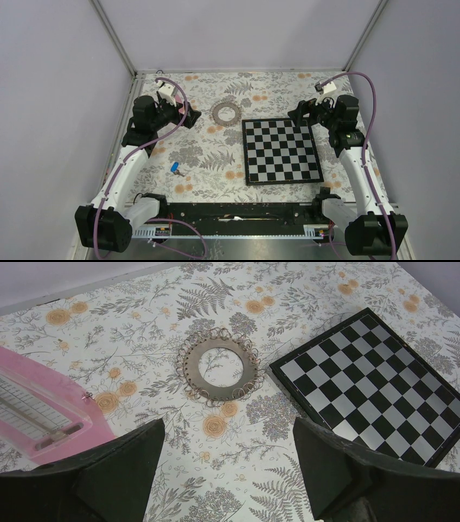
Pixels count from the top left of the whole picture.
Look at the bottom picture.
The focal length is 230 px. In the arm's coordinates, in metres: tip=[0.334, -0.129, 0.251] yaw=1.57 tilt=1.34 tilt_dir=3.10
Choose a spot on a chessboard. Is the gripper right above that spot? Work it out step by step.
Chessboard: at (374, 381)
Going straight down, the gripper lands at: (206, 473)
Gap right in the picture ≈ 0.322 m
Gap up in the picture ≈ 0.178 m
Picture right, in the arm's axes = (cos(yaw), sin(yaw)) = (cos(1.57), sin(1.57)) = (0.001, 1.000)
Picture up, in the arm's axes = (-sin(yaw), cos(yaw)) = (-1.000, 0.001)
Move = gap right × picture right + gap up × picture up = 0.322 × (0.001, 1.000) + 0.178 × (-1.000, 0.001) = (-0.178, 0.322) m
New position = tip + move = (0.334, -0.129) + (-0.178, 0.322) = (0.156, 0.193) m
Length of the move = √((-0.178)² + 0.322²) = 0.368 m
Lined up (within 0.02 m)? 0.368 ≥ 0.02, so no
